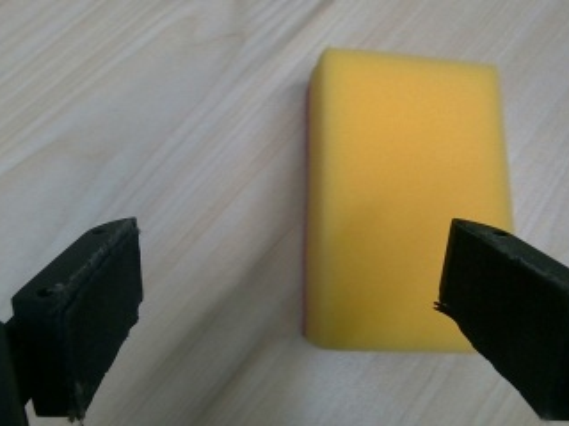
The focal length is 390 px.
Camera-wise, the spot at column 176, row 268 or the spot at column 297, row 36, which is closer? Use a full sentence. Of the spot at column 176, row 268 and the spot at column 297, row 36, the lower depth value goes to the spot at column 176, row 268.
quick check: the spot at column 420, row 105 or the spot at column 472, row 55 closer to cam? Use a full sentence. Checking the spot at column 420, row 105 against the spot at column 472, row 55, the one with less depth is the spot at column 420, row 105.
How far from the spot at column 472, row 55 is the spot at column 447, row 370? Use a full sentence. The Euclidean distance from the spot at column 447, row 370 to the spot at column 472, row 55 measures 0.145 m.
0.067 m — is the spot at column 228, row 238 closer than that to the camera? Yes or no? no
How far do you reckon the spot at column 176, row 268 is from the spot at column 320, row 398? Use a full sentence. The estimated distance from the spot at column 320, row 398 to the spot at column 176, row 268 is 0.075 m.
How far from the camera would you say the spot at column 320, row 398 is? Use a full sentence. From the lens, the spot at column 320, row 398 is about 0.149 m away.
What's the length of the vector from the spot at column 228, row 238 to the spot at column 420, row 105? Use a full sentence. Going straight from the spot at column 228, row 238 to the spot at column 420, row 105 covers 0.090 m.
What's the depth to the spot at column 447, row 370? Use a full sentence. The spot at column 447, row 370 has a depth from the camera of 0.160 m.
